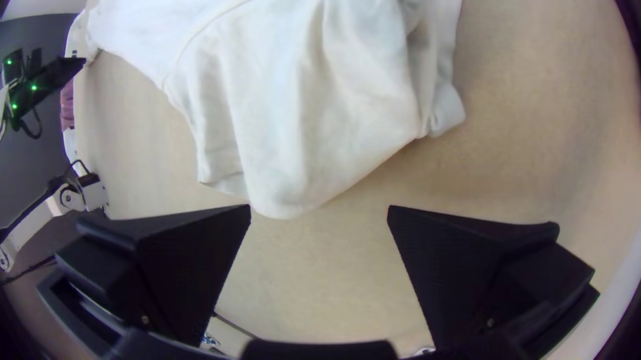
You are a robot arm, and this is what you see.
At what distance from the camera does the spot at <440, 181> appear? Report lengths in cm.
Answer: 12.4
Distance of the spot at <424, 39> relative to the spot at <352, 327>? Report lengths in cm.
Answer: 24.6
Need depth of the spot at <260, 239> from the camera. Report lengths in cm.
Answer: 17.9
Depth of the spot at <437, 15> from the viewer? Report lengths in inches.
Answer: 3.9
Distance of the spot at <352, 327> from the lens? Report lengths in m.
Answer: 0.177
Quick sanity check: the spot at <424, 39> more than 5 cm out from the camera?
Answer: yes
